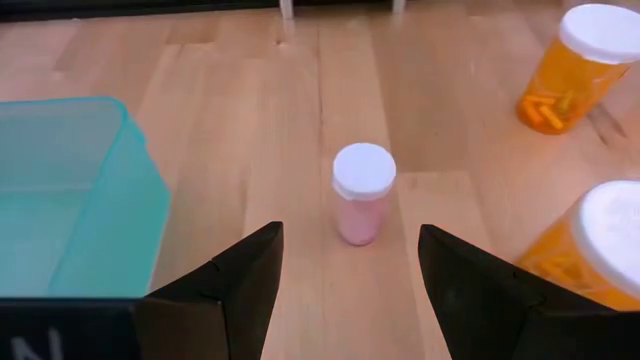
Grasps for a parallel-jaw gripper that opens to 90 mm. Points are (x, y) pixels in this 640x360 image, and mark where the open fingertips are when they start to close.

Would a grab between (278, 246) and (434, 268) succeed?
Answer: No

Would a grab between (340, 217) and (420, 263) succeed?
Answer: No

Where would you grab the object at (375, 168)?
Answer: [[312, 196], [409, 206]]

